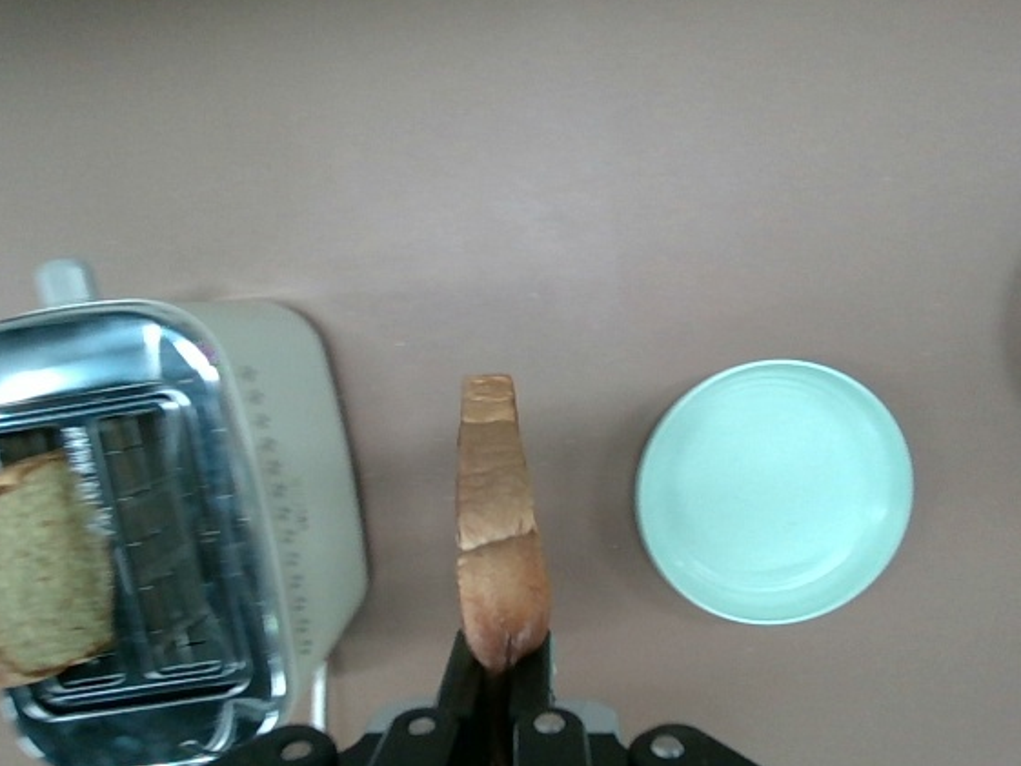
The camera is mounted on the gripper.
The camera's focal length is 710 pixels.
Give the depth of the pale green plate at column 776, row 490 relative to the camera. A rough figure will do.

53 cm

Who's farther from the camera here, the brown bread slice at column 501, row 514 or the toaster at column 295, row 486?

the toaster

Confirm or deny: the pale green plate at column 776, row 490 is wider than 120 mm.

yes

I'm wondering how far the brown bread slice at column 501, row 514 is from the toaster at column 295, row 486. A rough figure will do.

29 cm

